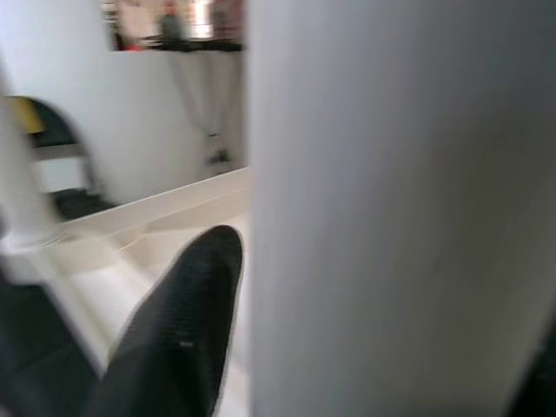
which farther the point at [104, 237] vs the leg near [391, 209]: The point at [104, 237]
farther from lens, the point at [149, 241] or the point at [340, 211]: The point at [149, 241]
which farther the point at [506, 104] vs the point at [43, 244]: The point at [43, 244]
